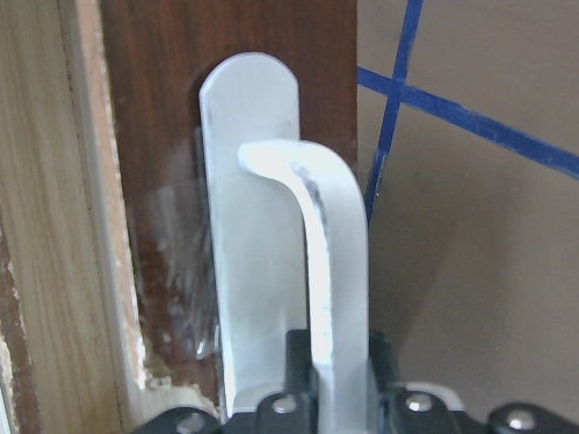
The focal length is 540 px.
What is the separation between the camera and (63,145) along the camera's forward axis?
1.165ft

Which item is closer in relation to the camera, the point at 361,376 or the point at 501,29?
the point at 361,376

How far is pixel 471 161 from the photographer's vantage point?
266mm

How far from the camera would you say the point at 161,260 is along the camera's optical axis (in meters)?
0.132

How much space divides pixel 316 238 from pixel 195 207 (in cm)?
3.2

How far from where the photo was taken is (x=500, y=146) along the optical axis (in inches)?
9.91

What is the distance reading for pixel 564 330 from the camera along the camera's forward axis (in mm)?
246

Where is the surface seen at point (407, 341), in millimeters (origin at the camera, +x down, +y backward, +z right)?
(76, -327, 72)

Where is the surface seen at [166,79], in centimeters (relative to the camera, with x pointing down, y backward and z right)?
(-3.1, -12.4, -2.8)

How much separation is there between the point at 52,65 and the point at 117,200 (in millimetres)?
260

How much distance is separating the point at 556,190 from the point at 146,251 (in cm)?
18.5

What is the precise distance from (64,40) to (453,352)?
11.93 inches

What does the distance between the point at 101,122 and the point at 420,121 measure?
20.0 centimetres

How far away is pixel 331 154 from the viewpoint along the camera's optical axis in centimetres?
12.8

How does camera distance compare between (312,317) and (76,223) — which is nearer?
(312,317)

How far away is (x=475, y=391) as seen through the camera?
0.295m

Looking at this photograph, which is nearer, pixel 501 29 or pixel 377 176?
pixel 501 29

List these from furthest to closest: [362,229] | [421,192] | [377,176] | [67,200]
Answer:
1. [67,200]
2. [377,176]
3. [421,192]
4. [362,229]

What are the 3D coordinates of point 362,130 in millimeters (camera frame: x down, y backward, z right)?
(-51, -319, 43)

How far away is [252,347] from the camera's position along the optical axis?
147mm

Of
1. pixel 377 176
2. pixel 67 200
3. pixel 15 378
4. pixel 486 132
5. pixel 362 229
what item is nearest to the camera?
pixel 362 229

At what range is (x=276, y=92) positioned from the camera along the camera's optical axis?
0.448 feet

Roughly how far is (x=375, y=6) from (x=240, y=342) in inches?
8.52
